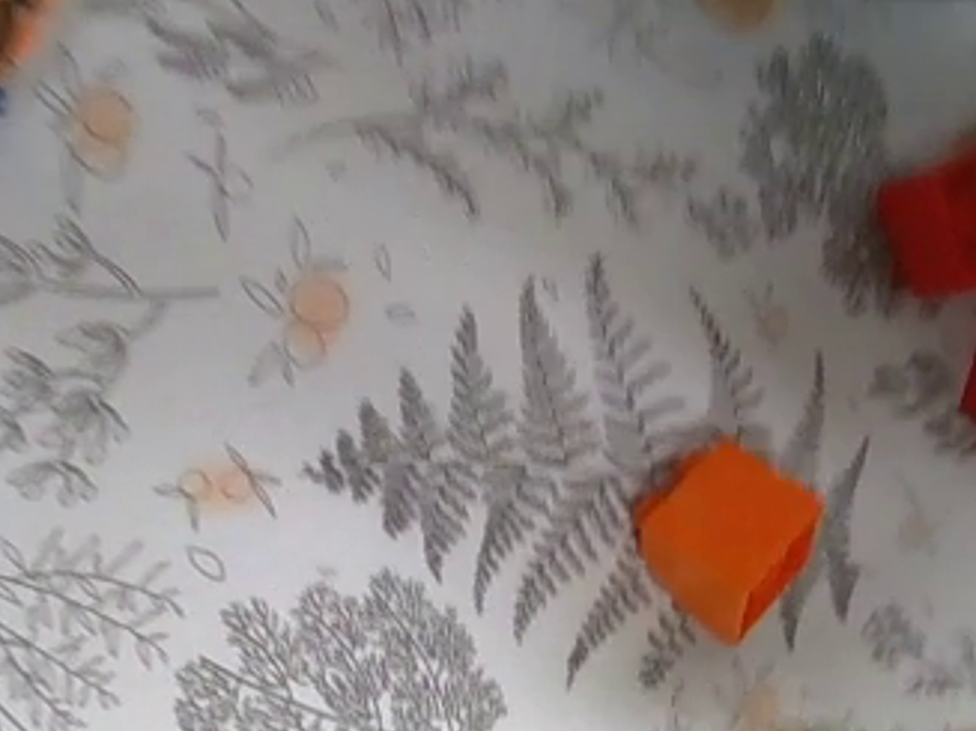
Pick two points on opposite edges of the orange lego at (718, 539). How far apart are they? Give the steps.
Physical size ≈ 4.0 cm
Edges: (668, 597), (778, 471)
Size in the image = √((778 - 668)² + (597 - 471)²) = 167 px
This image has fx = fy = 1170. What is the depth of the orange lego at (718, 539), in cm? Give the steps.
Depth = focal length · physical size / size in the image = 1170 · 4.0 / 167 = 28.0 cm
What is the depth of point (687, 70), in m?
0.29
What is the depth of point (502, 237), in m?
0.27
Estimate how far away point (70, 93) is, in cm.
23.3
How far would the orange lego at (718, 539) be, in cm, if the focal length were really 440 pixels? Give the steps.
Depth = focal length · physical size / size in the image = 440 · 4.0 / 167 = 10.5 cm
